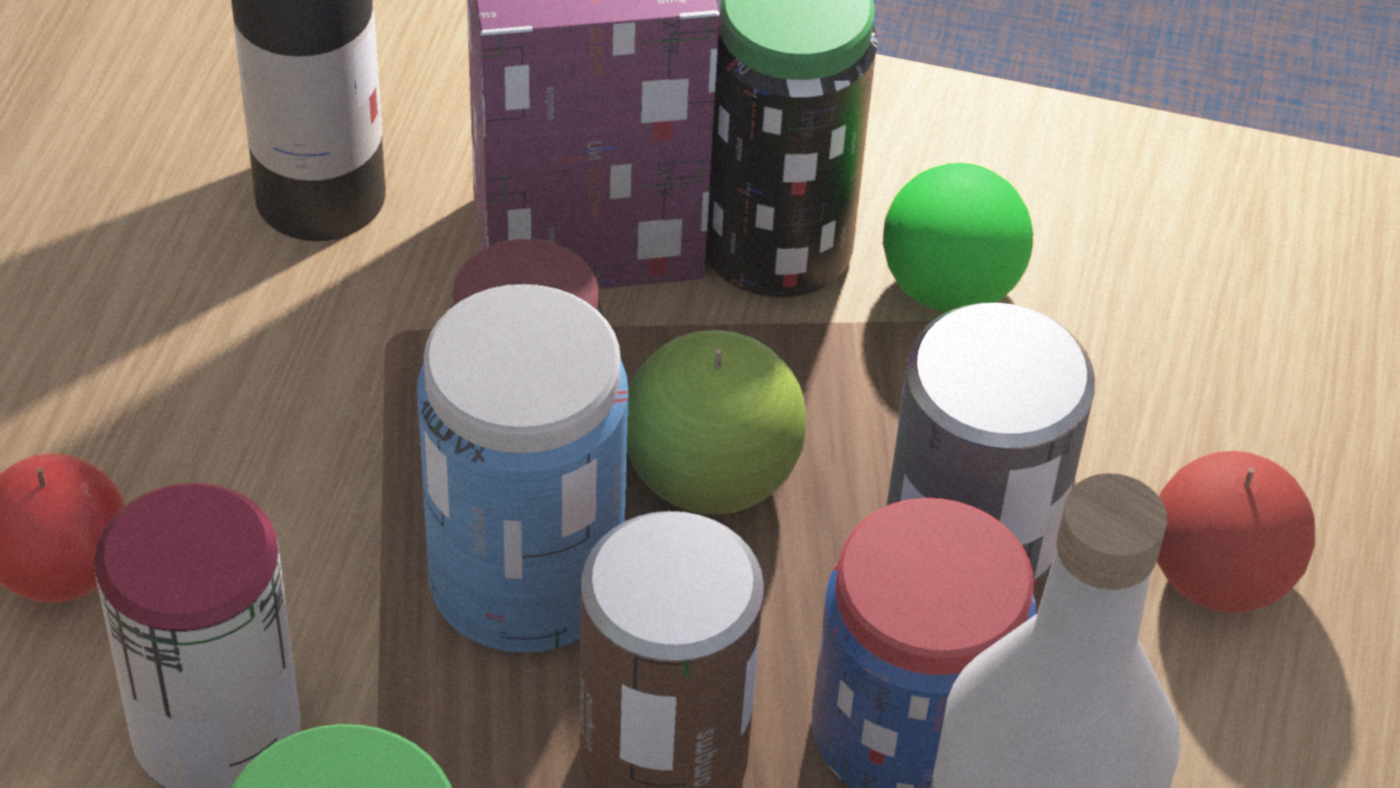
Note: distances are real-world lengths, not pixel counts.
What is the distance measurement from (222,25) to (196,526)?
0.414 meters

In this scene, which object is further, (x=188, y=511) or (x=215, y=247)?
(x=215, y=247)

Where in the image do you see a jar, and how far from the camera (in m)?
(788, 141), 1.201 m

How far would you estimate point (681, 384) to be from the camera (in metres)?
1.159

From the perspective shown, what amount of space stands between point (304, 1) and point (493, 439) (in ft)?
0.794

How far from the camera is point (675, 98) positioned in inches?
47.15

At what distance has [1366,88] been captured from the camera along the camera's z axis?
2291 mm

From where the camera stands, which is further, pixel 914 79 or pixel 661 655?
pixel 914 79

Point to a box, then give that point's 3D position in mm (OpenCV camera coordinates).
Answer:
(596, 130), at (-44, -111, 1205)

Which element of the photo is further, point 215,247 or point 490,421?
point 215,247

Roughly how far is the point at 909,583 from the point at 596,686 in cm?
12.1

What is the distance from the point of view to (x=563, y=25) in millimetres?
1157

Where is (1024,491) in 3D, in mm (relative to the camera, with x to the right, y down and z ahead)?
(127, 38, 1120)

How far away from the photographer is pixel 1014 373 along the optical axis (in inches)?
43.91

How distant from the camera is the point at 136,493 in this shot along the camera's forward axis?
1.201 meters

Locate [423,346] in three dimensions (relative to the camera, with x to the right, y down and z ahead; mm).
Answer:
(-121, -21, 1257)

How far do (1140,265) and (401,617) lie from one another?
1.254 feet

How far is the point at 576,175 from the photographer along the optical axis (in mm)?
1224

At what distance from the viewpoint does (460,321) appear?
3.533 feet
